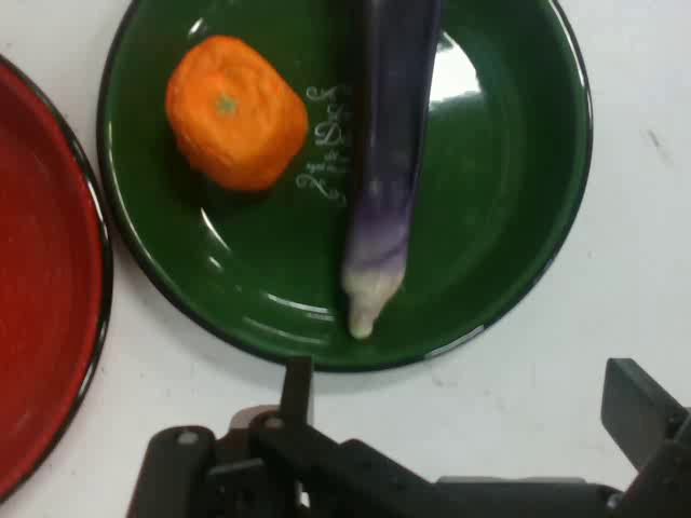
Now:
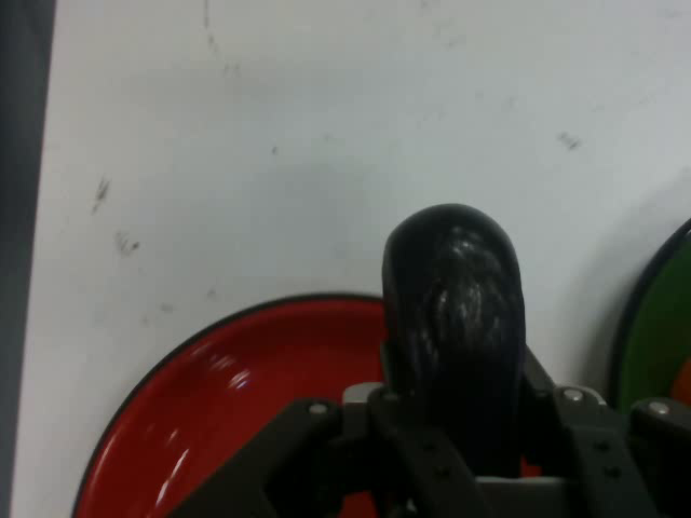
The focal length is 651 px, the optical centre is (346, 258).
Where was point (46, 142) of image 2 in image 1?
out of view
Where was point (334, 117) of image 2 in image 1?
out of view
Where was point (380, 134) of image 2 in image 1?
out of view
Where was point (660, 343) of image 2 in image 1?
[148, 66]
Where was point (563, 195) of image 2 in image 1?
out of view
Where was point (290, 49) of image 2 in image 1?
out of view
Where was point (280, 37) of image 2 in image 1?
out of view
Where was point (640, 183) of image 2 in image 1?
out of view
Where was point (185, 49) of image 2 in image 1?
out of view
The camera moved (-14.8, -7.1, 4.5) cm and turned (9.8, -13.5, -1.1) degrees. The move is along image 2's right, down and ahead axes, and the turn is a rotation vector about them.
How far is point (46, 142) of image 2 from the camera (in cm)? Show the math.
In image 1: out of view, so can't triangulate
Depth by eye ≈ 36.6 cm
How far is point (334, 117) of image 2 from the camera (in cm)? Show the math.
In image 1: out of view, so can't triangulate
Depth by eye ≈ 34.8 cm
